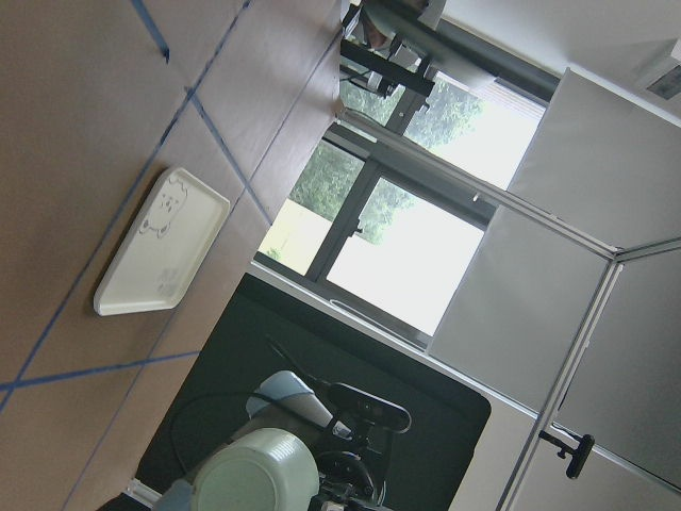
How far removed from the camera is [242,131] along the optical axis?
843mm

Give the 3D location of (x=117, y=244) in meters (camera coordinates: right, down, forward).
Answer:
(-0.287, -0.018, 0.637)

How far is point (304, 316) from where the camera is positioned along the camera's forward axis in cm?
210.8

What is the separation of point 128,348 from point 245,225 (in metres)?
0.408

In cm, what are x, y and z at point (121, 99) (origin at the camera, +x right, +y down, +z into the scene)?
(-21.9, -15.9, 49.5)

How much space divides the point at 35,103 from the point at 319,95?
86.2 centimetres

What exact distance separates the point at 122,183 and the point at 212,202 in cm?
29.6

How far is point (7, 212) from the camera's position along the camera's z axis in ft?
1.398

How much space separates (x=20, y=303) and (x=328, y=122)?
1.071m

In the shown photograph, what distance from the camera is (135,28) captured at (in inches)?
18.12

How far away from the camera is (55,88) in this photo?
40.6 cm

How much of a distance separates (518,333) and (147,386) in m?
1.986

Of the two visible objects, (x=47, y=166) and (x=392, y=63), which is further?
(x=392, y=63)

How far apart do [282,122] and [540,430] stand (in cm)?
102.2

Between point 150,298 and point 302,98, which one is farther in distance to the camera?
point 302,98

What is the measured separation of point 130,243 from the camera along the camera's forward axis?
646 mm

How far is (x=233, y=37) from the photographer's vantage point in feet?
2.116

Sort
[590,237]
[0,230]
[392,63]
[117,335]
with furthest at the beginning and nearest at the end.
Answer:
[590,237] → [392,63] → [117,335] → [0,230]

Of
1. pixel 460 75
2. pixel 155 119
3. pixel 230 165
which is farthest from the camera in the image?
pixel 460 75

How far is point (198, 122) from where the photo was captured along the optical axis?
67.6cm

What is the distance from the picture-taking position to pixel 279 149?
3.609 feet

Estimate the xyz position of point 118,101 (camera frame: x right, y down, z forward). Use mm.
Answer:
(-221, -156, 491)

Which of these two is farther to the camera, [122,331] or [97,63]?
[122,331]
